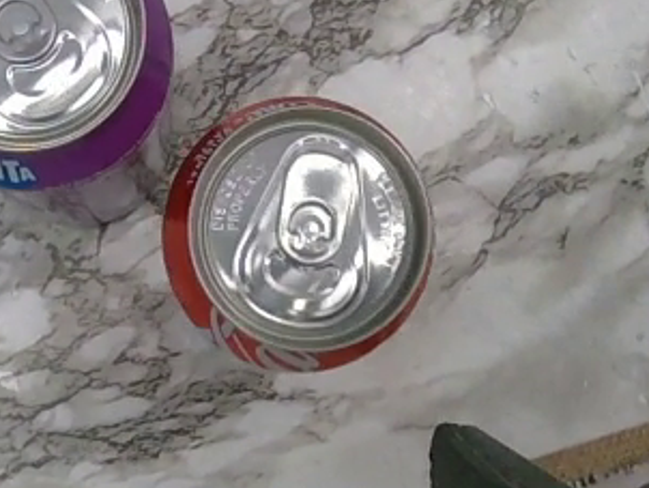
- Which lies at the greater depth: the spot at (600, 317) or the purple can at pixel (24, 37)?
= spot at (600, 317)
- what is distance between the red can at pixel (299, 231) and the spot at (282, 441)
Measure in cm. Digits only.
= 13.2
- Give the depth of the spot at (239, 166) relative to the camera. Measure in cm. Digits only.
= 18.6
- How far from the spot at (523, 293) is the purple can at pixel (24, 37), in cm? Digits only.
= 20.2
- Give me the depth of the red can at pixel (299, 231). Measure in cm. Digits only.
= 18.7
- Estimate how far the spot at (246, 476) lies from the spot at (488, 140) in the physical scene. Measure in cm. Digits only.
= 14.9
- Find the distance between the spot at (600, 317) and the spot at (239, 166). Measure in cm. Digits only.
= 18.5
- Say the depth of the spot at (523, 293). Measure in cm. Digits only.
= 31.5
